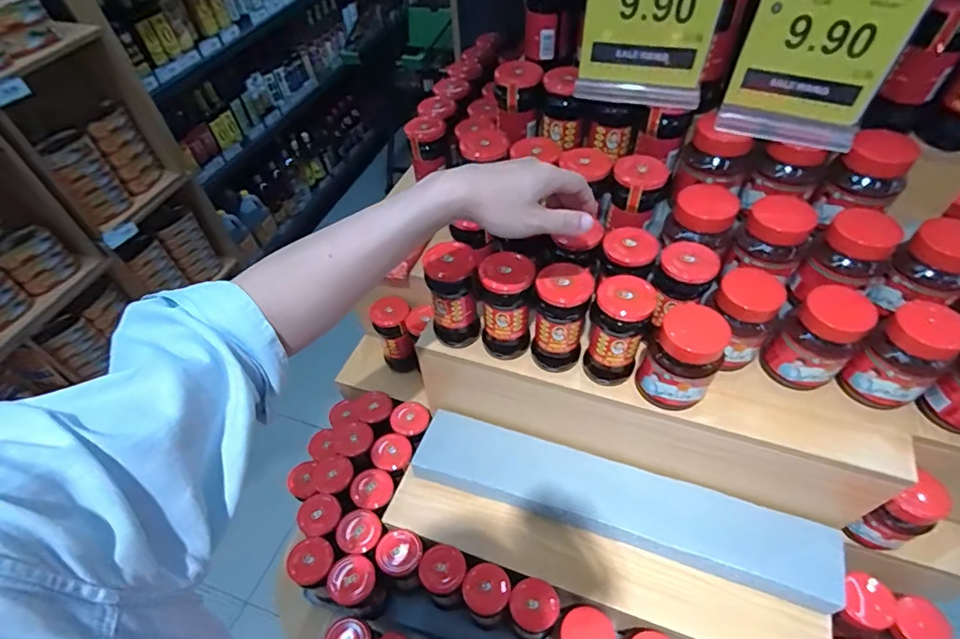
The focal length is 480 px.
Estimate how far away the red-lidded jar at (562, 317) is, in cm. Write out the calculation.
Endpoints: (572, 263), (547, 371)
Physical span ~ 13.9 cm
Span in pixels = sqrt((572 - 547)**2 + (371 - 263)**2) = 111 px
Depth = focal length * physical span / span in pixels = 480 * 13.9 / 111 = 60.1 cm
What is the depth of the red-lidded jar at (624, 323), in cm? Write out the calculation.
Endpoints: (633, 275), (598, 383)
Physical span ~ 13.8 cm
Span in pixels = sqrt((633 - 598)**2 + (383 - 275)**2) = 114 px
Depth = focal length * physical span / span in pixels = 480 * 13.8 / 114 = 58.1 cm
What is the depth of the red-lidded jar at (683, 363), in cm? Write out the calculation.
Endpoints: (710, 307), (656, 405)
Physical span ~ 13.3 cm
Span in pixels = sqrt((710 - 656)**2 + (405 - 307)**2) = 112 px
Depth = focal length * physical span / span in pixels = 480 * 13.3 / 112 = 57.0 cm
